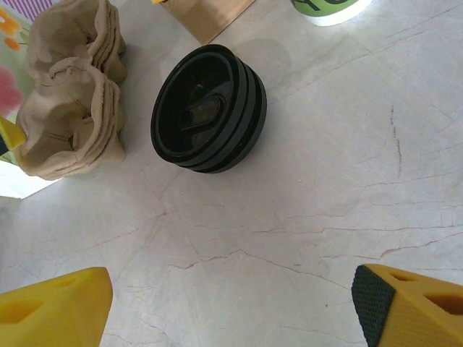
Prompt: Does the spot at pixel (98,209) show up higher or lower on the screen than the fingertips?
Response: Higher

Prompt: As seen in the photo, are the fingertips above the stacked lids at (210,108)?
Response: No

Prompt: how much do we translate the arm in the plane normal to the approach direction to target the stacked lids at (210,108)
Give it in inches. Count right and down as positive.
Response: -0.6, -0.9

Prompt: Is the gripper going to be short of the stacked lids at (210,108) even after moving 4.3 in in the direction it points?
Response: Yes

